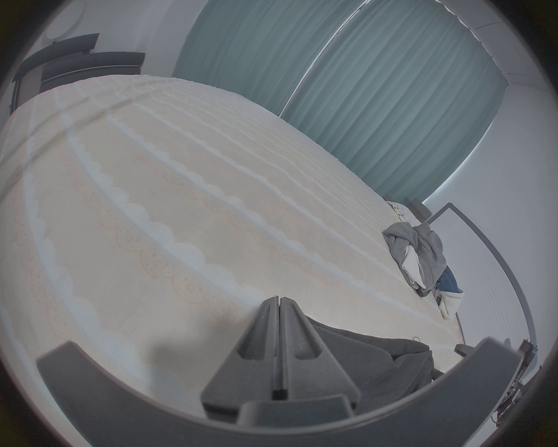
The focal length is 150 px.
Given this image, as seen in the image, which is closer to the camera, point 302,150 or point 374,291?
point 374,291

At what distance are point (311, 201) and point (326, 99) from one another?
136.9 cm

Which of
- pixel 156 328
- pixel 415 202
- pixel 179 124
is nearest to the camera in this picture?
pixel 156 328

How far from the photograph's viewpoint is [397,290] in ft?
0.782

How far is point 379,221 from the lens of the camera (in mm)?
498

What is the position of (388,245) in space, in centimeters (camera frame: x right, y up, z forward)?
(32.3, -6.2, 38.0)

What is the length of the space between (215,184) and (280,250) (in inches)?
4.15

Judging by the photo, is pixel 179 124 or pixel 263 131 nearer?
pixel 179 124

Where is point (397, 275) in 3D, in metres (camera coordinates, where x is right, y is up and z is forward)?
(0.273, -0.119, 0.280)

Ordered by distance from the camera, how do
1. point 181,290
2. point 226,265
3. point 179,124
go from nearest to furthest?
point 181,290 < point 226,265 < point 179,124

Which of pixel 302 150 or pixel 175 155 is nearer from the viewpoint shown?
pixel 175 155

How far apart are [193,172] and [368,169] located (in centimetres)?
155.8

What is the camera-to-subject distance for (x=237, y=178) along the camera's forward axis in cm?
19.3

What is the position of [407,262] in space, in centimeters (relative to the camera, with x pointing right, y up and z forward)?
(32.8, -9.9, 30.5)

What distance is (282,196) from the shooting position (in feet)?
0.732

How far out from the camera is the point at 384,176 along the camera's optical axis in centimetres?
126.6

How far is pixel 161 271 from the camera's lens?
0.082 meters

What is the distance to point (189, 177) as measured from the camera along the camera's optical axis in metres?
0.149

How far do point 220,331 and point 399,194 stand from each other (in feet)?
6.024

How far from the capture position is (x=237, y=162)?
22.0 centimetres

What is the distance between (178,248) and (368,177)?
163.1cm

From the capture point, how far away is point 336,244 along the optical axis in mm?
219

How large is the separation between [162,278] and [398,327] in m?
0.305
